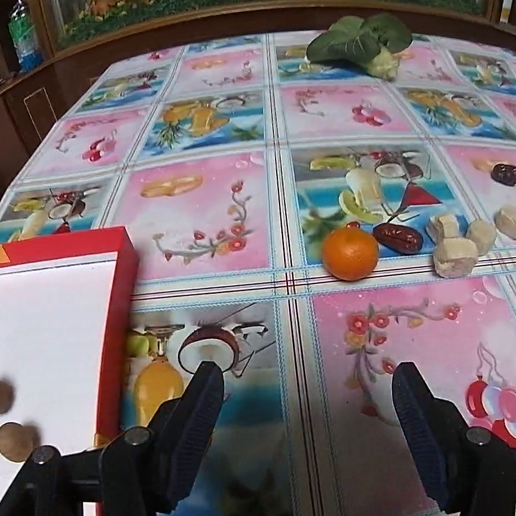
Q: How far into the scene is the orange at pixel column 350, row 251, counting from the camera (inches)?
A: approx. 7 inches
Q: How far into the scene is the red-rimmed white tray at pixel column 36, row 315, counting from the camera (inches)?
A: approx. 7 inches
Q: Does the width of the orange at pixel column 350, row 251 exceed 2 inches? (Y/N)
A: N
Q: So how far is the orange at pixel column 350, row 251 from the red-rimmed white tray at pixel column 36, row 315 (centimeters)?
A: approx. 21 centimeters
